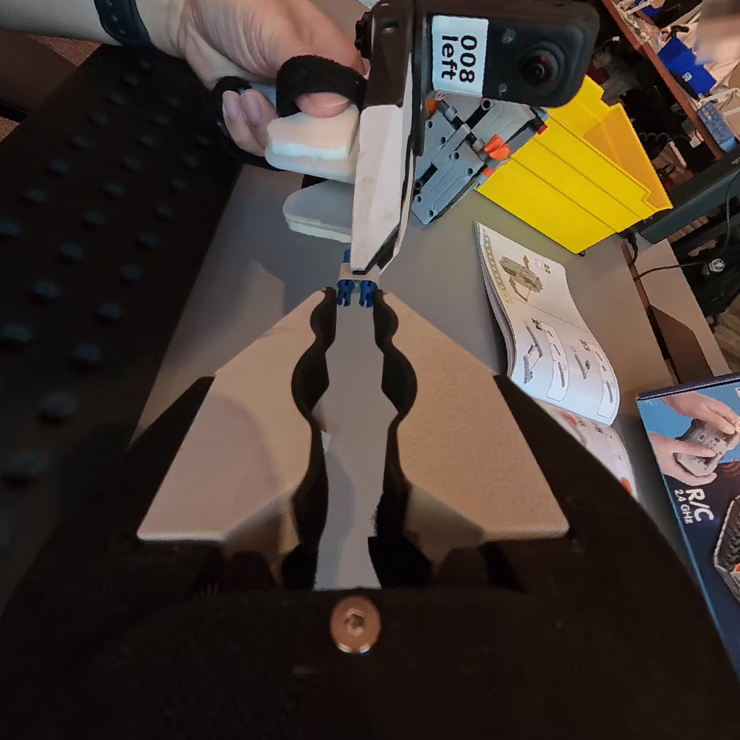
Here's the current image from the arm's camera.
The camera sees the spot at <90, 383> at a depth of 16.1 centimeters.
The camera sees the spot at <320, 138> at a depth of 15.9 centimeters.
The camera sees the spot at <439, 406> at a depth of 8.8 centimeters.
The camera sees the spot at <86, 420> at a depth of 15.7 centimeters.
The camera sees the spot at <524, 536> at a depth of 6.7 centimeters.
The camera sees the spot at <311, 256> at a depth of 27.5 centimeters.
